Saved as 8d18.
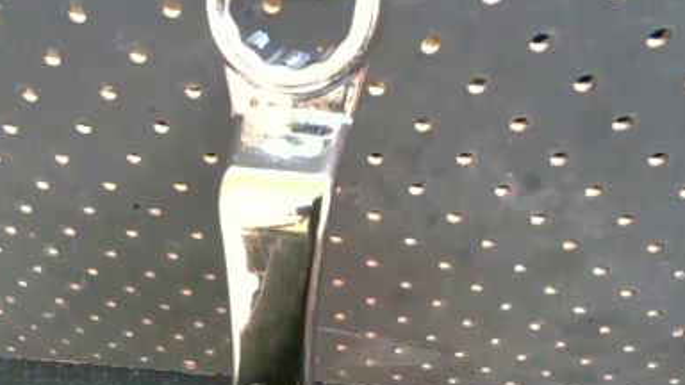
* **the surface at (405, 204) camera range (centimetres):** 19.3
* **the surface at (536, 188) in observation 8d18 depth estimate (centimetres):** 18.6
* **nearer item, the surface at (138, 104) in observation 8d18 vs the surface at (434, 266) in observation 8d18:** surface at (138, 104) in observation 8d18
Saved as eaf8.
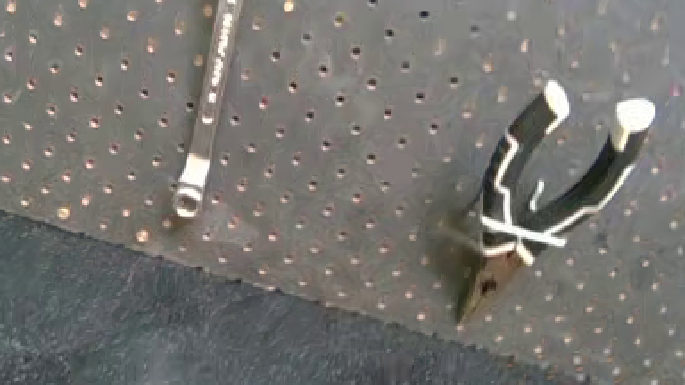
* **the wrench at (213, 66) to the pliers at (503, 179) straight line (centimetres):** 15.1
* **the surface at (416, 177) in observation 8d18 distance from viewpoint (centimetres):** 18.4
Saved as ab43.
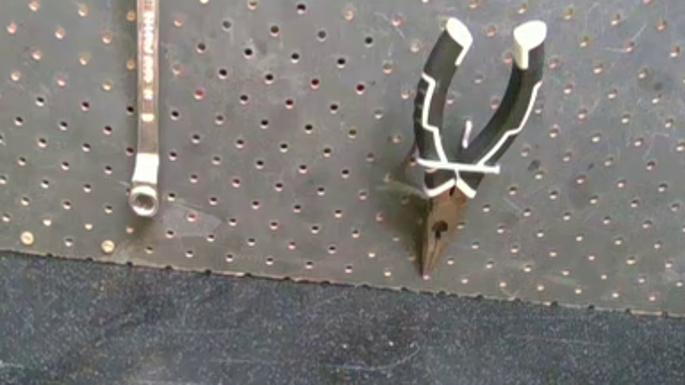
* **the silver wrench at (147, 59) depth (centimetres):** 30.2
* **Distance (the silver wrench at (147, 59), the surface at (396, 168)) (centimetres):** 15.7
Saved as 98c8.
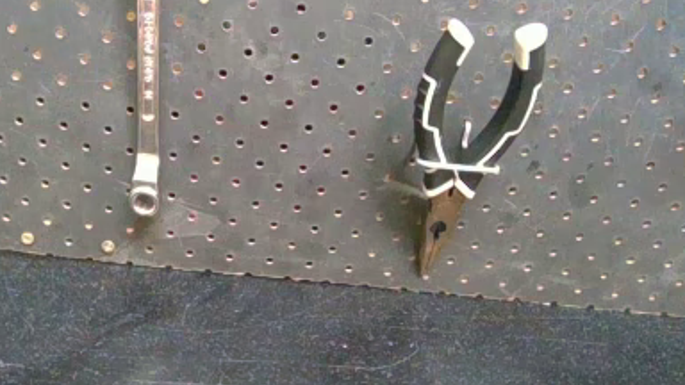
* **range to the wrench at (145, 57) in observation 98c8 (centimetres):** 30.2
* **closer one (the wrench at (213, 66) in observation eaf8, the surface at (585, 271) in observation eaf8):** wrench at (213, 66) in observation eaf8
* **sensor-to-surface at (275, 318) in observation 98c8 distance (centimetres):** 34.2
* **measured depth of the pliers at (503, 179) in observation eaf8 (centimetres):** 28.6
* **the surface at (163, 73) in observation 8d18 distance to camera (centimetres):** 15.8
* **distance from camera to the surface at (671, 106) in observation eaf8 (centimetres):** 31.2
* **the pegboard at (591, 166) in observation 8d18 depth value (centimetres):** 17.8
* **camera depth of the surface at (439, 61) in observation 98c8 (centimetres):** 28.7
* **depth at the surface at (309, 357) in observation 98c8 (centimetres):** 32.0
